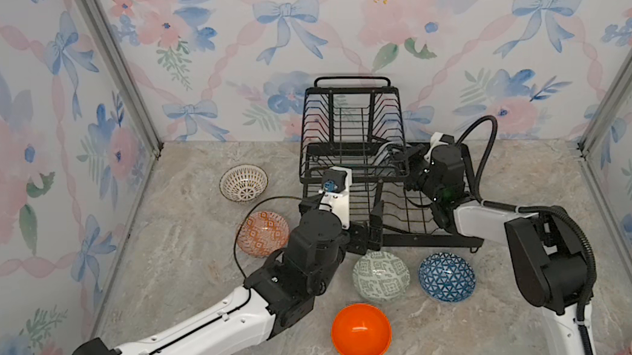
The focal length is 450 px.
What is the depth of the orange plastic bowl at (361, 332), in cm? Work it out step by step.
Physical size ≈ 11.2 cm
Endpoints: (334, 319), (388, 346)
Size in the image = √((388 - 334)² + (346 - 319)²) = 60 px
Depth = focal length × physical size / size in the image = 450 × 11.2 / 60 = 84.0 cm
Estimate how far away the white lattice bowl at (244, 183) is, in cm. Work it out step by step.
Physical size ≈ 11.7 cm
Endpoints: (219, 183), (268, 183)
Size in the image = 268 - 219 = 49 px
Depth = focal length × physical size / size in the image = 450 × 11.7 / 49 = 107.4 cm
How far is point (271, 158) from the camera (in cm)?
120.0
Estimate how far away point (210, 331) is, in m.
0.506
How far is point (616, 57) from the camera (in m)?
1.051
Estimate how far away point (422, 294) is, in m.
0.959
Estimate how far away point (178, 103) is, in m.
1.160
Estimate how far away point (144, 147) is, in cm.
122.9
